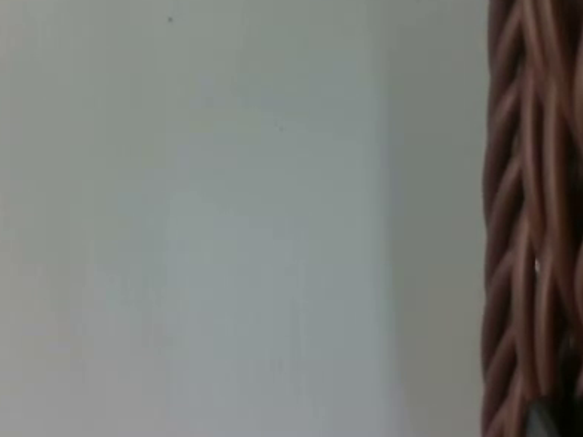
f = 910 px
Prompt: What distance separates the spot at pixel (x=298, y=190) from the camera? Give it in mm. A rough figure will do. Answer in JSON.
Response: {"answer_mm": 269}

Prompt: What depth does the camera see the spot at pixel (x=547, y=351) at? Give it in mm. A rough figure will do. Answer in JSON.
Response: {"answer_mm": 141}

Prompt: is the spot at pixel (x=76, y=330) closer than 500 millimeters to the camera
Answer in JSON.
Response: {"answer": true}

Prompt: Tell me how far into the scene the spot at pixel (x=531, y=421) sits, measured from the camera. Give it in mm. A rough figure will do. Answer in JSON.
Response: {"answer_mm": 135}

Prompt: the spot at pixel (x=187, y=293) further than 190 millimeters from cam
Answer in JSON.
Response: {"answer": true}

Prompt: How far away from the viewer does the spot at pixel (x=349, y=38) sit? Give it in mm. A rough figure will do. Answer in JSON.
Response: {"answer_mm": 268}

